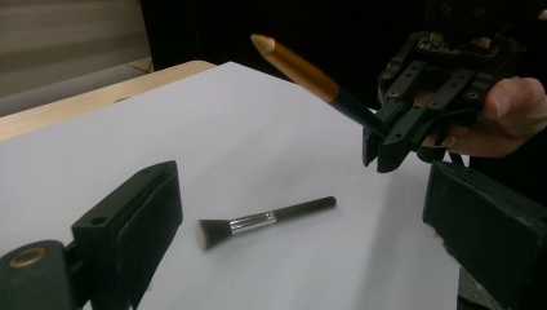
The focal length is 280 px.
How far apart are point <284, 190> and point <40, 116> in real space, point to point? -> 0.386 m
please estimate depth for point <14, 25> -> 1.131 m
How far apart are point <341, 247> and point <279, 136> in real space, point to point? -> 0.192 m
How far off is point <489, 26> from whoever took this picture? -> 0.173 m
